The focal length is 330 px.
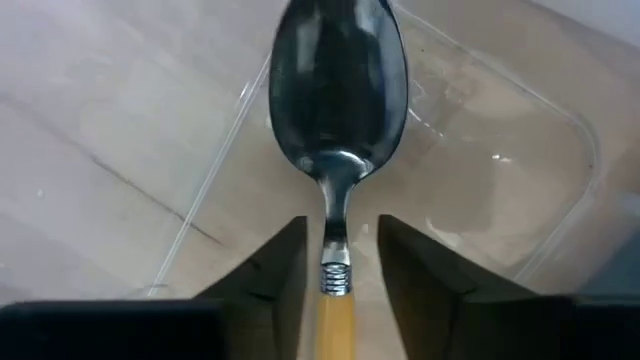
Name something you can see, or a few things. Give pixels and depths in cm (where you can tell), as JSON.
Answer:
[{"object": "metal spoon", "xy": [340, 90], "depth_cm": 9.3}, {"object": "clear plastic container", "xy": [560, 130]}]

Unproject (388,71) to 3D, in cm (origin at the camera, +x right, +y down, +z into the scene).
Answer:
(2.0, -3.0, 9.3)

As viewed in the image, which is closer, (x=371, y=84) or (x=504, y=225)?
(x=371, y=84)

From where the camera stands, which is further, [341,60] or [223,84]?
[223,84]

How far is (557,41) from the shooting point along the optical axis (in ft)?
0.338

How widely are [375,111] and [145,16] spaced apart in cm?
8.2

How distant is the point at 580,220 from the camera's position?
4.59 inches

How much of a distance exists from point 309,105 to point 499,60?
0.065 meters

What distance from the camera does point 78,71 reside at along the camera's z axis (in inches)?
4.44

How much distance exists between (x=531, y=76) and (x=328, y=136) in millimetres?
71

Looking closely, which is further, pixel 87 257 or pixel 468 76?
pixel 87 257

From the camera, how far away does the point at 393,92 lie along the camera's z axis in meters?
0.094

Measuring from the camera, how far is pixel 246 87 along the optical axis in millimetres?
111

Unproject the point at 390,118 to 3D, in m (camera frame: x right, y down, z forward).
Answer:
(0.021, -0.018, 0.095)

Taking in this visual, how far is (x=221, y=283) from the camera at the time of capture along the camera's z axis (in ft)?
0.211

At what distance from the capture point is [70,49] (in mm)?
111

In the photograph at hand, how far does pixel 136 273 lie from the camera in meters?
0.132

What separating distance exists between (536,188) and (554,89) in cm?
3.4
